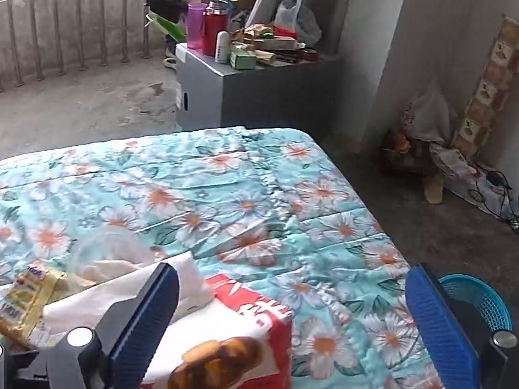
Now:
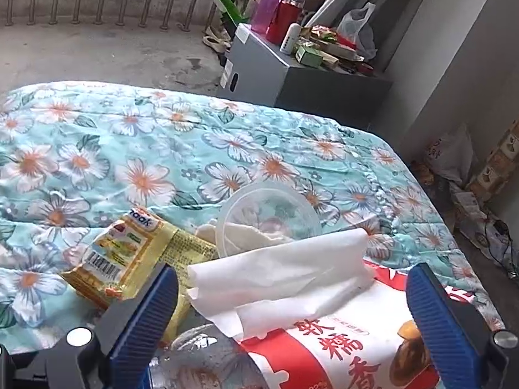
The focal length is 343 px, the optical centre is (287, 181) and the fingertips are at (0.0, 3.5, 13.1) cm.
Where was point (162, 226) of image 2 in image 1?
[49, 275]
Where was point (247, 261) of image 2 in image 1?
[86, 296]
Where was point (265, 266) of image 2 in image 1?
[101, 299]
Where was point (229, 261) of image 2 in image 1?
[74, 298]
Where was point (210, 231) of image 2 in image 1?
[91, 270]
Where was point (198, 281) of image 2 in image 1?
[48, 318]
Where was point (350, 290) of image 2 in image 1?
[182, 310]
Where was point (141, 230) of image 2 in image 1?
[35, 281]
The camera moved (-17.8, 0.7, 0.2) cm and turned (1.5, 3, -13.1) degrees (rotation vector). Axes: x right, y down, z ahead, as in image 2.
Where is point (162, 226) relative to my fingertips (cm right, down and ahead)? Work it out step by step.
Same point in image 1: (49, 275)
Lens distortion: too large to triangulate
Depth: about 26.5 cm
Right of the camera: about -10.2 cm
Down from the camera: about 3.7 cm
Offset = (right, down, depth) - fingertips = (-10.2, 3.7, 26.5) - (0.0, 3.5, 13.1) = (-10.2, 0.2, 13.4) cm
If I closed now, would that point be between the fingertips? no
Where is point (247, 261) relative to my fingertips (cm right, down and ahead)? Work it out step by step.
Same point in image 1: (86, 296)
Lens distortion: too large to triangulate
Depth: about 22.6 cm
Right of the camera = (x - centre x) * depth / focal length = (247 - 287) * 22.6 / 343 = -2.6 cm
Down from the camera = (y - centre y) * depth / focal length = (261 - 181) * 22.6 / 343 = 5.3 cm
Offset = (right, down, depth) - fingertips = (-2.6, 5.3, 22.6) - (0.0, 3.5, 13.1) = (-2.6, 1.8, 9.5) cm
If I closed now, would that point be between the fingertips? no
